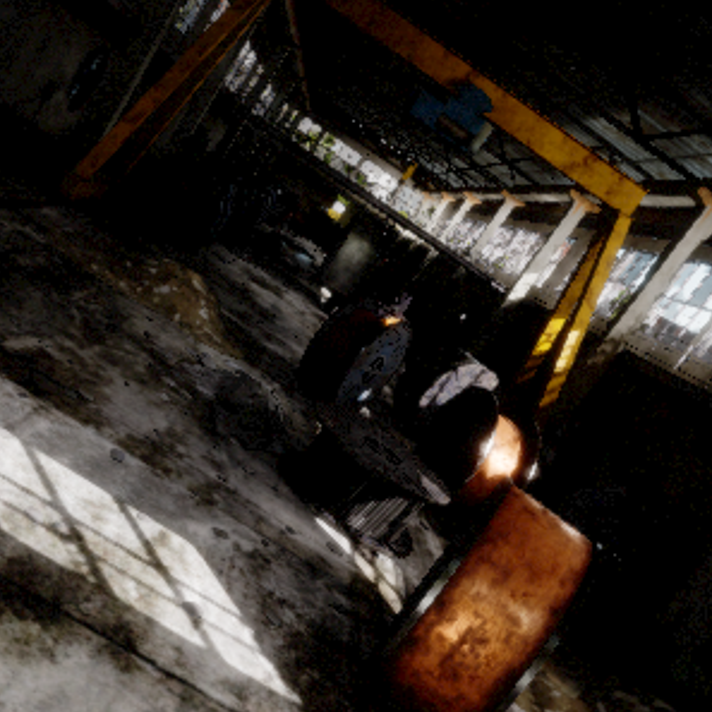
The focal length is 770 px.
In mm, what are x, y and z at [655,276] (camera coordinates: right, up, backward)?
(6662, 1735, -17834)

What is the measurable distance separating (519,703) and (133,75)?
47.2 feet

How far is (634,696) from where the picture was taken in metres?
8.78

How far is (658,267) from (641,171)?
9.53 meters

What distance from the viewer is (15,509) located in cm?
548

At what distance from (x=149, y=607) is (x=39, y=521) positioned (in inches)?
41.0

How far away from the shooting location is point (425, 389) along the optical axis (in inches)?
604

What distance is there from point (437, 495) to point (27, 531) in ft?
17.7

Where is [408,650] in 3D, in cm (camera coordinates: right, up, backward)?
(37, -215, -554)

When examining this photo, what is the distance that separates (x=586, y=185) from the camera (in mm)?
17327

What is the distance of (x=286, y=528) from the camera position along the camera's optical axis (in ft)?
26.8

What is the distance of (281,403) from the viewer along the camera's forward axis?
12384mm

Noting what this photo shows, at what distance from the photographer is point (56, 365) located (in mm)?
8210

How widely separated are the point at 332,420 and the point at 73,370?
3.17 meters

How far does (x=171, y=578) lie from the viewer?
234 inches

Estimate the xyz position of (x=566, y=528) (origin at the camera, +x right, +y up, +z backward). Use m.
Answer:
(1.64, -1.38, -6.15)

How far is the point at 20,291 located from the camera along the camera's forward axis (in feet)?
31.4
